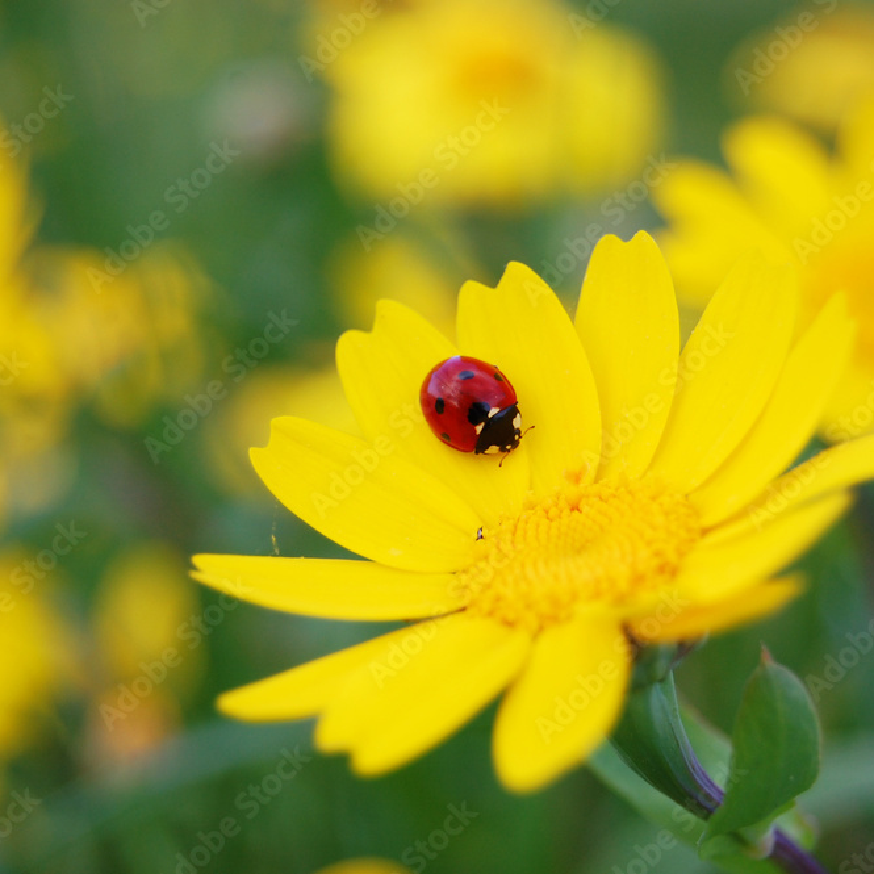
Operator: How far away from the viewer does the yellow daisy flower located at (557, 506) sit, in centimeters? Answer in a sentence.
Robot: The yellow daisy flower located at (557, 506) has a depth from the camera of 10.1cm.
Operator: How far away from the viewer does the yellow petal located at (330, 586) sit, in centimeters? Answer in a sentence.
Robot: The yellow petal located at (330, 586) has a depth from the camera of 9.4cm.
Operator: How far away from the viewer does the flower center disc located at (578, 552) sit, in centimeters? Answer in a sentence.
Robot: The flower center disc located at (578, 552) has a depth from the camera of 9.8cm.
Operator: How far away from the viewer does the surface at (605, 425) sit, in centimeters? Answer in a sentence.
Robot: The surface at (605, 425) has a depth from the camera of 10.2cm.
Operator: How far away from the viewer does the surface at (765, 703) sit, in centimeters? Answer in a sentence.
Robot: The surface at (765, 703) has a depth from the camera of 8.6cm.
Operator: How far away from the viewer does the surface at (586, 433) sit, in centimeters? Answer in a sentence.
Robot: The surface at (586, 433) has a depth from the camera of 10.2cm.
